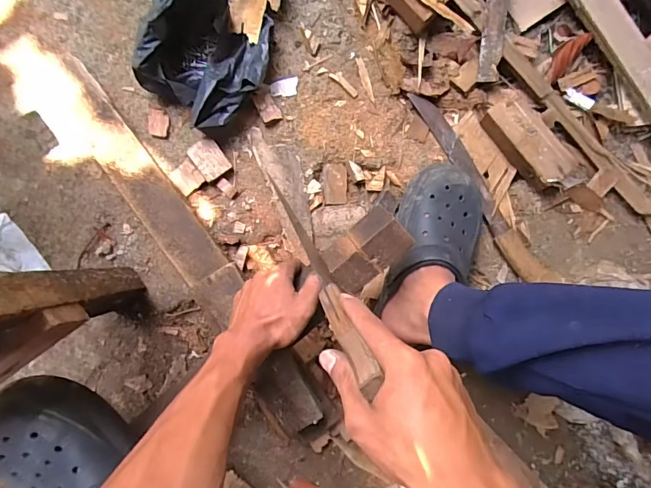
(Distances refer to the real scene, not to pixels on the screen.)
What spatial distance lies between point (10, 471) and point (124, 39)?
0.567m

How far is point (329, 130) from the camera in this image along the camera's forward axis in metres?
0.649

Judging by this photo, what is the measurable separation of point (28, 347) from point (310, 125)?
451 millimetres

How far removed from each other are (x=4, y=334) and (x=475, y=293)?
44.6 centimetres

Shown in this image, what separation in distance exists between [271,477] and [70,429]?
302mm

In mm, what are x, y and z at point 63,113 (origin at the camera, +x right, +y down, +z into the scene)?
(-361, -180, 594)

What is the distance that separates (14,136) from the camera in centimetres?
61.3

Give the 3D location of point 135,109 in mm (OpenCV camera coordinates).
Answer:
(-279, -197, 634)

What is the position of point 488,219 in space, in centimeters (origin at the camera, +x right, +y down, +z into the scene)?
(23.8, -3.7, 64.1)

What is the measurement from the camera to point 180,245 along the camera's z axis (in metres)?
0.584

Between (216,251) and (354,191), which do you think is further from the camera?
(354,191)

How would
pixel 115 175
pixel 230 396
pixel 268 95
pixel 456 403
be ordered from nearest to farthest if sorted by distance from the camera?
pixel 456 403
pixel 230 396
pixel 115 175
pixel 268 95

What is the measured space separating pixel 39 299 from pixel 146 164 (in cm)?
28.3

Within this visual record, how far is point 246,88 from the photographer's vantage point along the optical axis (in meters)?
0.593

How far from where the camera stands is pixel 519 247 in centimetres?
62.8

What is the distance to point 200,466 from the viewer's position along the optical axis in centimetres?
30.2

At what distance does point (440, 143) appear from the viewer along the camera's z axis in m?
0.659

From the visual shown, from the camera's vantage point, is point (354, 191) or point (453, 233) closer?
point (453, 233)

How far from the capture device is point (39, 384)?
0.445 meters

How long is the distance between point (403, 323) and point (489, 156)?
11.88 inches

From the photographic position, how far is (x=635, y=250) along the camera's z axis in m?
0.680

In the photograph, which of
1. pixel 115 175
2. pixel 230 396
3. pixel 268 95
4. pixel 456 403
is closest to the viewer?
pixel 456 403

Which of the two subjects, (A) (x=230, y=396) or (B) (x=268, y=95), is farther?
(B) (x=268, y=95)
